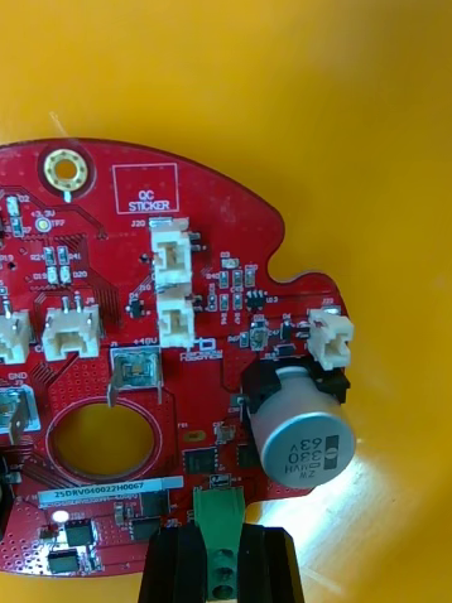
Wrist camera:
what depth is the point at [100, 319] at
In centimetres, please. Approximately 8.7 cm.
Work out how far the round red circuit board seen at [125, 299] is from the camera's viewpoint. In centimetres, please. I'd say 8.7 cm.
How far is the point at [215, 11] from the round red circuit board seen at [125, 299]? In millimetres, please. I'd say 51 mm.
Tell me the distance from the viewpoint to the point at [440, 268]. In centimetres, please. Maybe 10.1 cm.
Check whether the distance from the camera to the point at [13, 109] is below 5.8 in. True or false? True
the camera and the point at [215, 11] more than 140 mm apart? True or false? False
